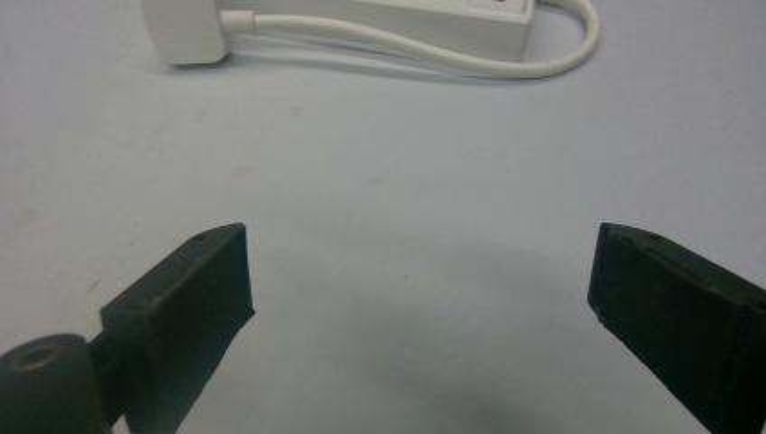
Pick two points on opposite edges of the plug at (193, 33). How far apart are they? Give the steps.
Actual size ≈ 3.6 cm
Edge pixels: (150, 33), (223, 33)
Size in the image = 223 - 150 = 73 px
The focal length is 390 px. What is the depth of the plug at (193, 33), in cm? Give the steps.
Distance = focal length · actual size / size in the image = 390 · 3.6 / 73 = 19.2 cm
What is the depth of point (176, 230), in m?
0.158
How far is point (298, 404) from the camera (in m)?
0.124
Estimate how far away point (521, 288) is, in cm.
14.5
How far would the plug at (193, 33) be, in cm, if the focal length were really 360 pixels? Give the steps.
Distance = focal length · actual size / size in the image = 360 · 3.6 / 73 = 17.8 cm
